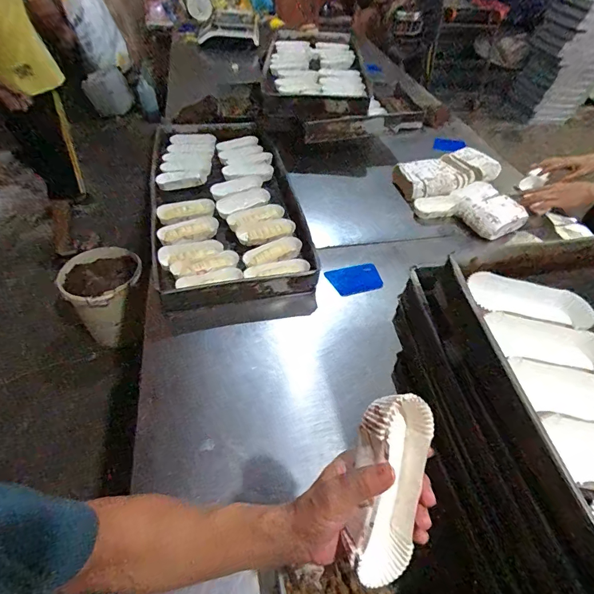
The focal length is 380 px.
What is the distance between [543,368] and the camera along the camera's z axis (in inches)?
16.97

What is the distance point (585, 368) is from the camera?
43.8cm

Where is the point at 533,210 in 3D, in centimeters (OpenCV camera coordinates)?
(75.2, -27.4, 122.3)

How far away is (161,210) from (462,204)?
87.3 centimetres

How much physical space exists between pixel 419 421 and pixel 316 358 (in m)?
0.472

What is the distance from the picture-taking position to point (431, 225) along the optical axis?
1.136m

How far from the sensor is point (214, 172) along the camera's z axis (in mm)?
1289

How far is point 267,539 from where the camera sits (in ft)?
1.155

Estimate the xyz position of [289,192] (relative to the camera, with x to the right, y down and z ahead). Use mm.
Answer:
(-21, -305, 1121)

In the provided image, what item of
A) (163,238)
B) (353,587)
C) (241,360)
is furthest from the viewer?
(163,238)

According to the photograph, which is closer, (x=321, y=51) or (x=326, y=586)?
(x=326, y=586)

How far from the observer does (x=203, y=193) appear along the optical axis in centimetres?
115.9

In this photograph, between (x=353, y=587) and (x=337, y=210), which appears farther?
(x=337, y=210)

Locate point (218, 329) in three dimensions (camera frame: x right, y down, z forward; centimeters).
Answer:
(-17.3, 7.1, 84.5)

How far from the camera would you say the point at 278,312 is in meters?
0.922

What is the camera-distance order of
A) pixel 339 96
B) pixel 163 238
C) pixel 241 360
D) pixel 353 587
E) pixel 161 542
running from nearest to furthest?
1. pixel 161 542
2. pixel 353 587
3. pixel 241 360
4. pixel 163 238
5. pixel 339 96

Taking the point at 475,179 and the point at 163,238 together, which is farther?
the point at 475,179

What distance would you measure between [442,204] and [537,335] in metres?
0.772

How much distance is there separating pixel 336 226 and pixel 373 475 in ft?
3.030

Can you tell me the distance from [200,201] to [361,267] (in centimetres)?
51.2

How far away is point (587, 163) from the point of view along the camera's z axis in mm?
1232

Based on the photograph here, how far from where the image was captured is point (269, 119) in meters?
1.385

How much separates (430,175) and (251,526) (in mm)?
1120
